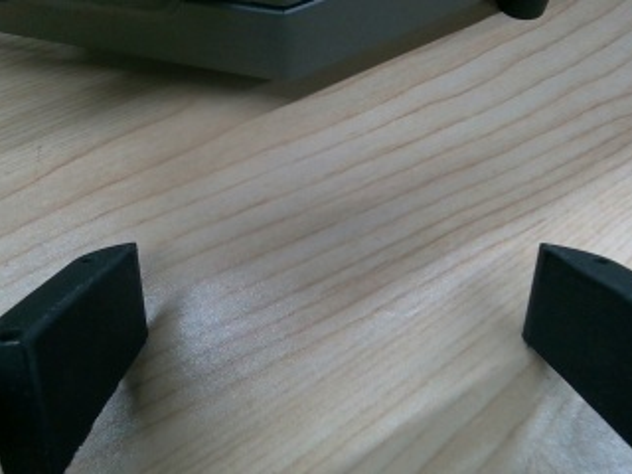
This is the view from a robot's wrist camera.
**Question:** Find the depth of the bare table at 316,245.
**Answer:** 0.155 m.

